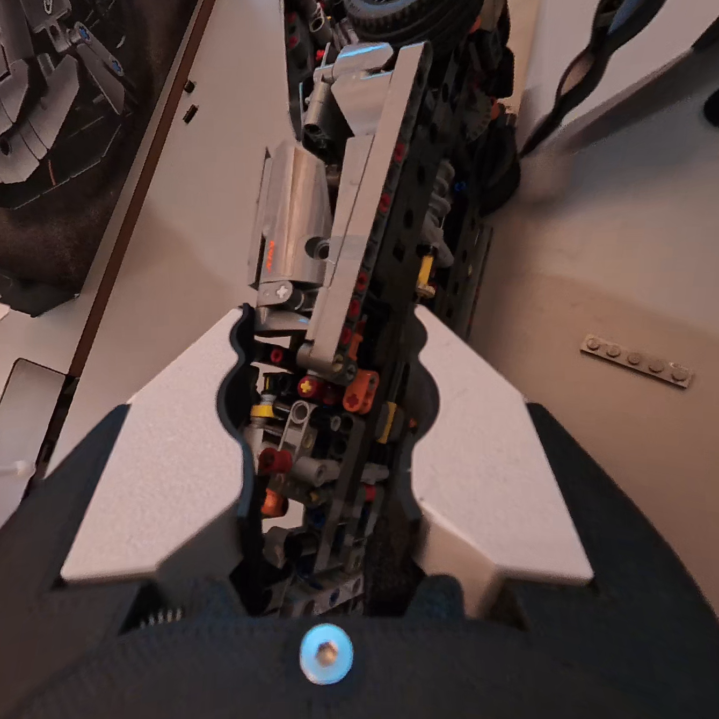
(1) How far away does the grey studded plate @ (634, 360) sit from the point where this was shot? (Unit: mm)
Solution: 191 mm
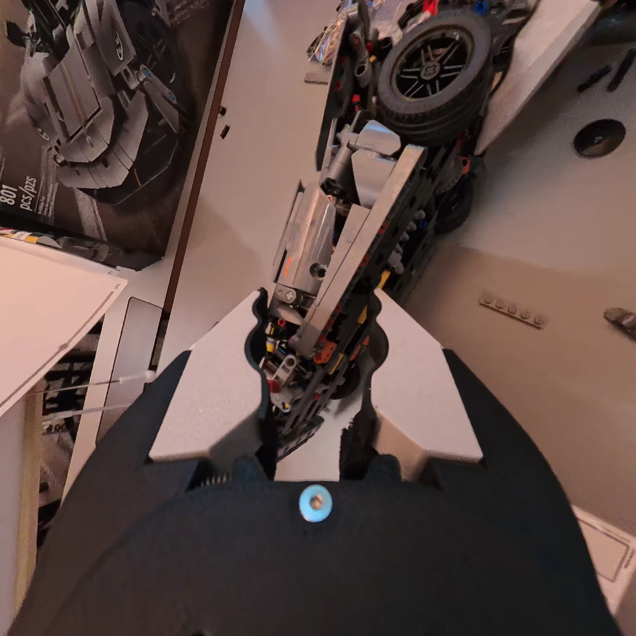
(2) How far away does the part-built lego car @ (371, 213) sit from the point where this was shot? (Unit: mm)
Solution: 116 mm
